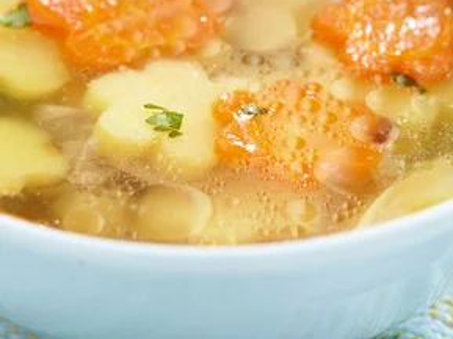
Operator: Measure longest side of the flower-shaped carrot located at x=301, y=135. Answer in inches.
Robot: My estimate is 1.2 inches.
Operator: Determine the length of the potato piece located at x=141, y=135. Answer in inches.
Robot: Somewhere around 1.2 inches.
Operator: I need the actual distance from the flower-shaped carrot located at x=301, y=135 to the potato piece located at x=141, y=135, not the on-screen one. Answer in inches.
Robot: Straight line: 1.1 inches.
